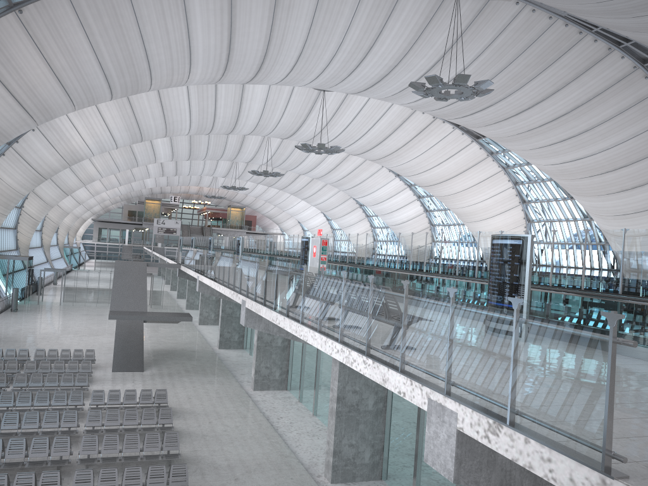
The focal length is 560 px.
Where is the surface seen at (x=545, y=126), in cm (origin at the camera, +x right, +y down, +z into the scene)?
(1460, -767, 3706)

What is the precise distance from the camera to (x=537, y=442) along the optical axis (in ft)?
14.0

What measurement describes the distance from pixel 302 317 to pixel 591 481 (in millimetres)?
6614

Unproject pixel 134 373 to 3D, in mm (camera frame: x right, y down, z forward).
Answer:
(-8902, 6108, 26359)

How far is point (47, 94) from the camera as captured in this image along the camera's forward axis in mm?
27010

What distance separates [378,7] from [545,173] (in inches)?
933

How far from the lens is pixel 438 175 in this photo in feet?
181

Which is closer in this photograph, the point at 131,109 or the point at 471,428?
the point at 471,428

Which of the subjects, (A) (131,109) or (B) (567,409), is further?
(A) (131,109)

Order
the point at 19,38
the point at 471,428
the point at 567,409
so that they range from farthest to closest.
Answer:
the point at 19,38, the point at 471,428, the point at 567,409

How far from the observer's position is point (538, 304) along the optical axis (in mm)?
4369

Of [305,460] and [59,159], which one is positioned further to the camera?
[59,159]

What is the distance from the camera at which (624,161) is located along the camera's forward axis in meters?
37.6

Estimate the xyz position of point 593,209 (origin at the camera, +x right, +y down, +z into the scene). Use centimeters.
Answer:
(2099, -258, 4365)

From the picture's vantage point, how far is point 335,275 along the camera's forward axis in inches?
338

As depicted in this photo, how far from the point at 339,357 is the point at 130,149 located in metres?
57.9

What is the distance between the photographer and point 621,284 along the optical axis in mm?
11095

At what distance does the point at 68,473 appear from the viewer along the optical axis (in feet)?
48.6

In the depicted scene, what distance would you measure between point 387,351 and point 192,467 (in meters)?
11.2

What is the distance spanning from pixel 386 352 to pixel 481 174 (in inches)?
1951

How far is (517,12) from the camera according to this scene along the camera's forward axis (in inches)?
1136

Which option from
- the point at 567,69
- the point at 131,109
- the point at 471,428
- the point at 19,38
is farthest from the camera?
the point at 131,109

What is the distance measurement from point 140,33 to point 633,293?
76.9ft
